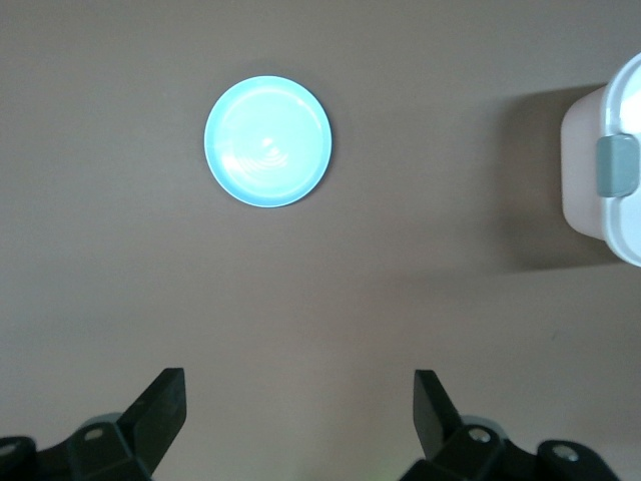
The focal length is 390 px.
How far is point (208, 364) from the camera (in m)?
0.634
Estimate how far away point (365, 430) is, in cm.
63.7
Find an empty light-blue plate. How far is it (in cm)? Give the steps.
Pixel: (268, 140)
Endpoints: (267, 76), (267, 207)
Span in the image = 207 - 76 = 131 px
True span ≈ 18.8 cm
Depth = focal length * true span / span in the image = 390 * 18.8 / 131 = 56.0 cm
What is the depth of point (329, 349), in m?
0.619
